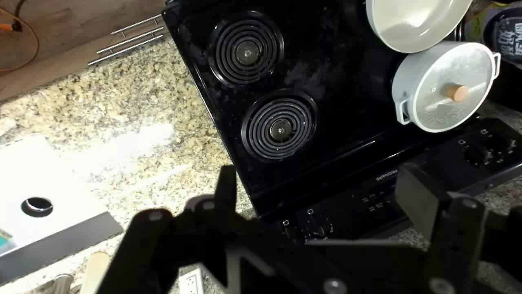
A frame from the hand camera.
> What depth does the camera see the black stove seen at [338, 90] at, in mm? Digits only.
842
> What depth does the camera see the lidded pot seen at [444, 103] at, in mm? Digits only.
834
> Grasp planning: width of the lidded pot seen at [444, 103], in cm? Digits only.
25.7
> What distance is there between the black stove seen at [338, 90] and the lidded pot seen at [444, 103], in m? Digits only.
0.296
